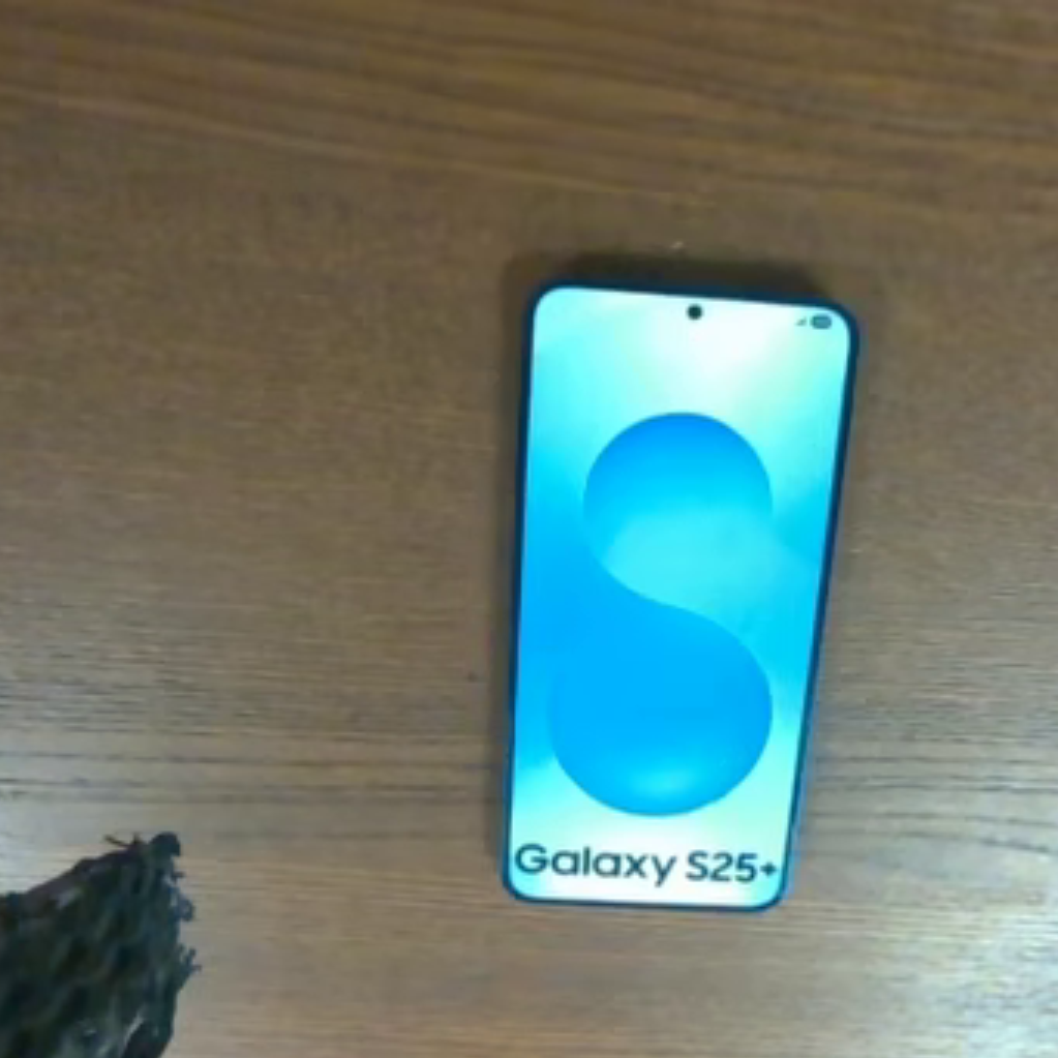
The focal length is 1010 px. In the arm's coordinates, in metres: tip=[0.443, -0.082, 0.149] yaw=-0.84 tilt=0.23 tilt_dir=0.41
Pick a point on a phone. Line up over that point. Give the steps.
Phone: pixel (687, 386)
Going straight down, the gripper lands at: (615, 555)
Offset right in the image ~ 0.016 m
Offset up in the image ~ 0.040 m
Image right, in the arm's axes = (cos(yaw), sin(yaw)) = (cos(-0.84), sin(-0.84)) = (0.667, -0.745)
Image up, in the arm's axes = (-sin(yaw), cos(yaw)) = (0.745, 0.667)
Move = offset right * image right + offset up * image up = 0.016 * (0.667, -0.745) + 0.040 * (0.745, 0.667) = (0.040, 0.015) m
Goal = tip + move = (0.443, -0.082) + (0.040, 0.015) = (0.483, -0.067) m
Length of the move = sqrt(0.040**2 + 0.015**2) = 0.043 m
Lined up before moving (within 0.02 m)? 0.043 >= 0.02, so no
